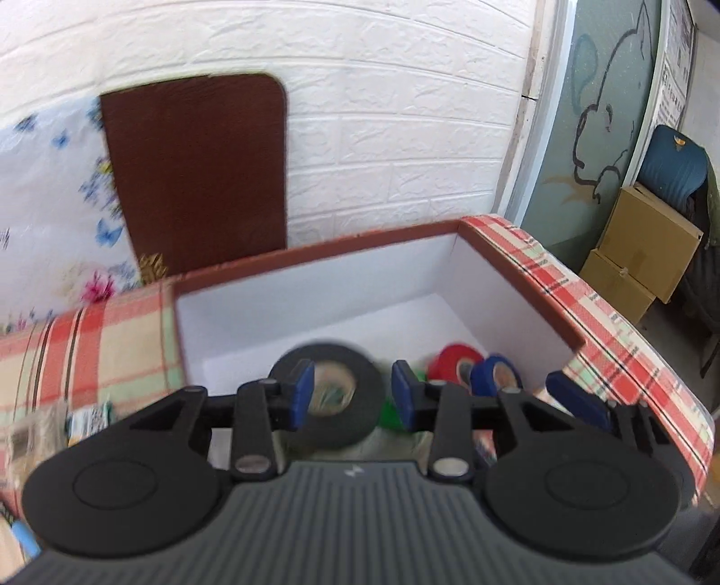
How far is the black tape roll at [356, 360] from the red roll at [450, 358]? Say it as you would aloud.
eleven centimetres

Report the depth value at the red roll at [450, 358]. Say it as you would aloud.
twenty-eight centimetres

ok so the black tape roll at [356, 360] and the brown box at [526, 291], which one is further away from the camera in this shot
the brown box

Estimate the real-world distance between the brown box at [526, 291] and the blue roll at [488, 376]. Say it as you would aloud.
eight centimetres

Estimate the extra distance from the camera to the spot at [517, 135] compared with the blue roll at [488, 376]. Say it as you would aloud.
thirty-one centimetres

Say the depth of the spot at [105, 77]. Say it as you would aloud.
twenty-two centimetres

